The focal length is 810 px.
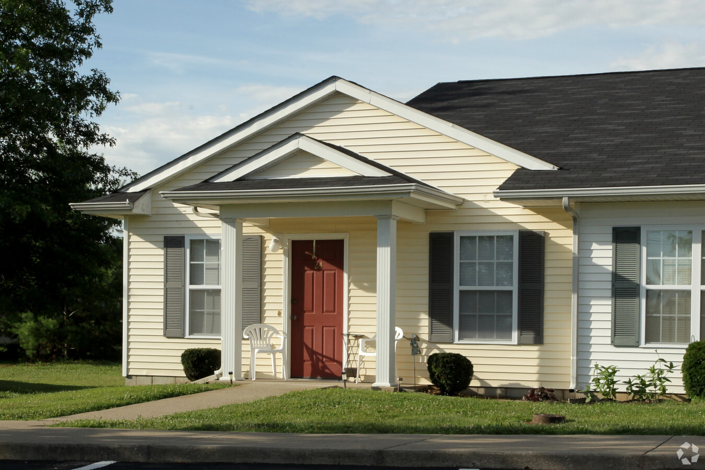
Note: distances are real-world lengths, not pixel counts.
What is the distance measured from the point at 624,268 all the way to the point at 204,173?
6.99 meters

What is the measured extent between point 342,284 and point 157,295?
3370 mm

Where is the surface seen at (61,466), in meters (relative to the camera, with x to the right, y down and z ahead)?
(-2.51, 2.00, 6.98)

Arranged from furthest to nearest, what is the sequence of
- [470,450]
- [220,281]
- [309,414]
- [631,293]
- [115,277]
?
[115,277], [220,281], [631,293], [309,414], [470,450]

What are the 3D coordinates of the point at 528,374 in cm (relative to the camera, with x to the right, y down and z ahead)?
(261, 207, 1200)

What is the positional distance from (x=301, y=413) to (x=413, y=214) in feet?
13.3

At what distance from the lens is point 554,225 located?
11961mm

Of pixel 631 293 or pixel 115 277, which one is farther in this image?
pixel 115 277

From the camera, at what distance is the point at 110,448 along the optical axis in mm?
7215

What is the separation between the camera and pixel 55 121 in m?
19.3

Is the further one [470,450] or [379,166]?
[379,166]

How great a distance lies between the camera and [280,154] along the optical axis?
12.4 meters

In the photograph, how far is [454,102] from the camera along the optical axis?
15375mm

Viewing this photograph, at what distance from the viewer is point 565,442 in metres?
7.08

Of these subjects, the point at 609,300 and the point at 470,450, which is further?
the point at 609,300

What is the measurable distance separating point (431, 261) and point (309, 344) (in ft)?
8.23

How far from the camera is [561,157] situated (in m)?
12.3

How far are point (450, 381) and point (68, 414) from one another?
5.20 m

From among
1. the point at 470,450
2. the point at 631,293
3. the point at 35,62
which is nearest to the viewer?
the point at 470,450

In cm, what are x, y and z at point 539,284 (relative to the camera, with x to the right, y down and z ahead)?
(274, 73, 1189)

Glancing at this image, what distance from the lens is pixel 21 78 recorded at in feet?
62.6

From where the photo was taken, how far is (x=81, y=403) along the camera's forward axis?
10297mm

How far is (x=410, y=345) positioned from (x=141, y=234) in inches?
202
